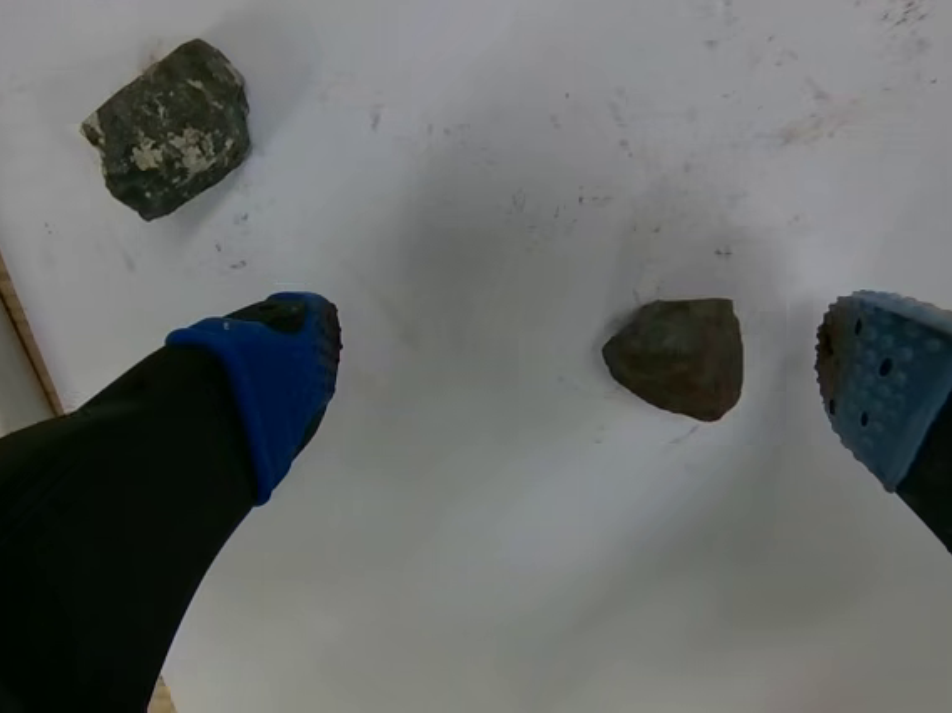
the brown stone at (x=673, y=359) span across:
2.5 centimeters.
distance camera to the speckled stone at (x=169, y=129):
10.3 centimeters.
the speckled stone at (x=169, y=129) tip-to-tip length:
2.9 centimeters.
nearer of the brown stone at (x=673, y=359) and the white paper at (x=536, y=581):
The brown stone.
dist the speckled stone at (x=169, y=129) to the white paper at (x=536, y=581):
12.5 centimeters.
